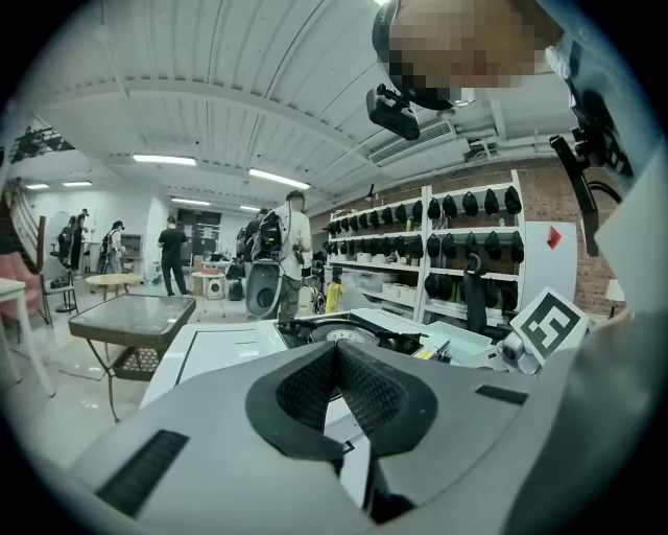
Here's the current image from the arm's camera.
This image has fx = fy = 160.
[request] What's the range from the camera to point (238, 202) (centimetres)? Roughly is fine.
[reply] 445 cm
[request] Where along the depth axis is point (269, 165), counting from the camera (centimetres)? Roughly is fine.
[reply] 297 cm
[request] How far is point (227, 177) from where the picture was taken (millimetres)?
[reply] 3292 mm
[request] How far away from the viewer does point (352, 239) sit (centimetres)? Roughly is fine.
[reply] 274 cm
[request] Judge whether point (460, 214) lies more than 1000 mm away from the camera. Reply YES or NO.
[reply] YES
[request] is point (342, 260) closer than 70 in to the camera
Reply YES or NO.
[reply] NO
